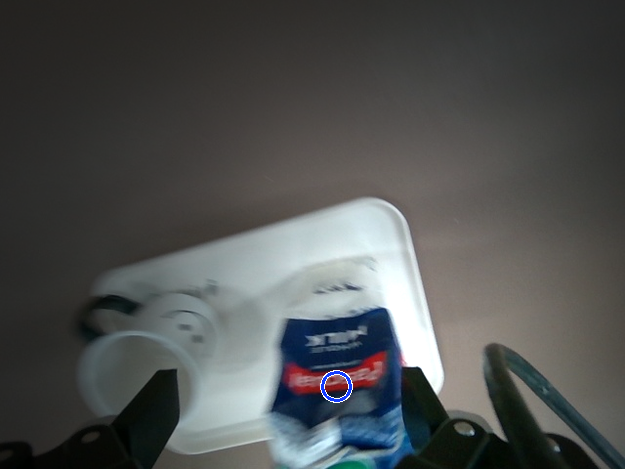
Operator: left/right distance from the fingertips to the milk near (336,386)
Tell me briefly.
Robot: For the milk near (336,386): 2.3 centimetres right.
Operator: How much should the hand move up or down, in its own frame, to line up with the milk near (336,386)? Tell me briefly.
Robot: Roughly 2.6 centimetres down.
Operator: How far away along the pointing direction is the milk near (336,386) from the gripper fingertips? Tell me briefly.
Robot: Looks like 3.7 centimetres.
